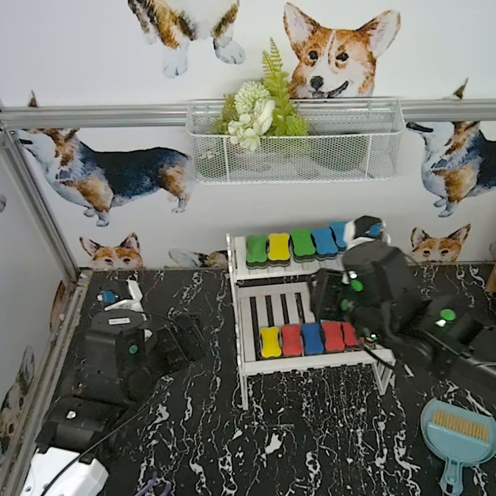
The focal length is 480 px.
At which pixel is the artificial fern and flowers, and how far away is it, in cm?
(256, 112), 80.5 cm
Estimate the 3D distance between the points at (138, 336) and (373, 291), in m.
0.27
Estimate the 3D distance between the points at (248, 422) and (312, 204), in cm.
52.1
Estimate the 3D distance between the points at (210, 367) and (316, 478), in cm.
33.0
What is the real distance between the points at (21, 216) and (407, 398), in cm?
92.4
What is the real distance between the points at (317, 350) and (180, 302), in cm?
42.8
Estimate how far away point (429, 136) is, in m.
1.02
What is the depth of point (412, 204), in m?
1.15
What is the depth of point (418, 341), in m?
0.52
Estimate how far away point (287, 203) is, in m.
1.14
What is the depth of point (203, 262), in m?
1.27
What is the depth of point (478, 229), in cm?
122.4
